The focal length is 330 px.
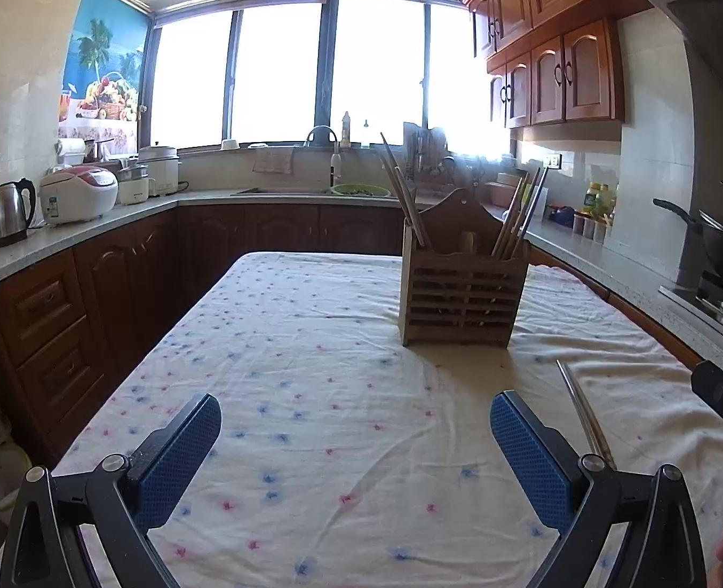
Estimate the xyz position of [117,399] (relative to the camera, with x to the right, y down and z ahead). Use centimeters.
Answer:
(-23.4, 10.1, 24.2)

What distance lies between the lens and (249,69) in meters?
1.777

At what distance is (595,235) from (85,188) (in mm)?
1880

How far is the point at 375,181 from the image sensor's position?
1878 millimetres

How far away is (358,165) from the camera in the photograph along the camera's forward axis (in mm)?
1846

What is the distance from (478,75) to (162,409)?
2400 mm

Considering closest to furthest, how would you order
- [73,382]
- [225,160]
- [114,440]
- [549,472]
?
[549,472] → [114,440] → [73,382] → [225,160]

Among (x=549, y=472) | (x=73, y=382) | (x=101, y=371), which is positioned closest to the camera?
(x=549, y=472)

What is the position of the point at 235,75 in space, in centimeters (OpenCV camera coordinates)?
(-85.1, -150.6, 178.3)

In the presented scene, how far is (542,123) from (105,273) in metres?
1.903

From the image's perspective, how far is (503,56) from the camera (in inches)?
53.16

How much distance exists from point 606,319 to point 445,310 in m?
0.370

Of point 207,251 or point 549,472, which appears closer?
point 549,472

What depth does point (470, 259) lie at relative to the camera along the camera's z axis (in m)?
0.351

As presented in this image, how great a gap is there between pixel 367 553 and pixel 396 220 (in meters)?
1.399

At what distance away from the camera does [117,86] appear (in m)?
1.367

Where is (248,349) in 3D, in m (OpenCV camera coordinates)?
(-0.126, 0.062, 0.352)

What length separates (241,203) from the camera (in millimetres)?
1399

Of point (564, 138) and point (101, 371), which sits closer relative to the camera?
point (101, 371)

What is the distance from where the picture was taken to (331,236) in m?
1.474

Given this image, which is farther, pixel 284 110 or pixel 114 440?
pixel 284 110

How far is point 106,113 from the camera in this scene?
1.352 m

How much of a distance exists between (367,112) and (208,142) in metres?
1.102
